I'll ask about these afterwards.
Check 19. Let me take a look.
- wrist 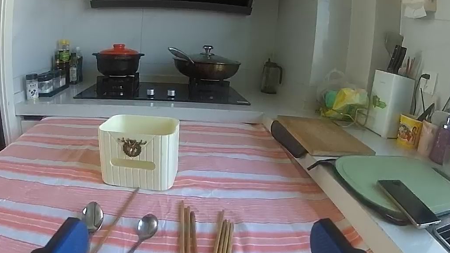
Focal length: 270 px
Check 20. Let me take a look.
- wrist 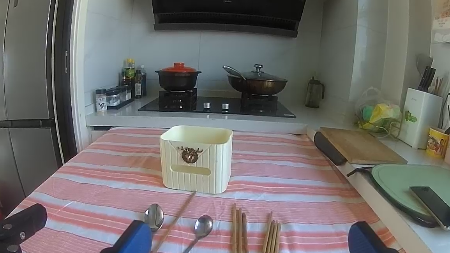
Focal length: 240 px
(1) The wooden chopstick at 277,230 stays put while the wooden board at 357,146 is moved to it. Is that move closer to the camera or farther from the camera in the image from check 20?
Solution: closer
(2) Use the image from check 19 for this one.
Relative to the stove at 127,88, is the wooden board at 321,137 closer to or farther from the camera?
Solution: closer
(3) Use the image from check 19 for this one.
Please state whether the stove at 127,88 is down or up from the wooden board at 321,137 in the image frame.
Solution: up
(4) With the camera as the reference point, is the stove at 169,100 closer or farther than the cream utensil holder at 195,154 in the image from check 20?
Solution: farther
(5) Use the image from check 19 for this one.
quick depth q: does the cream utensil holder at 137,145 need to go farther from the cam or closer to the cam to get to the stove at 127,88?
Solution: farther
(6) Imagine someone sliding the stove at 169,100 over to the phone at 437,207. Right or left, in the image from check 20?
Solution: right
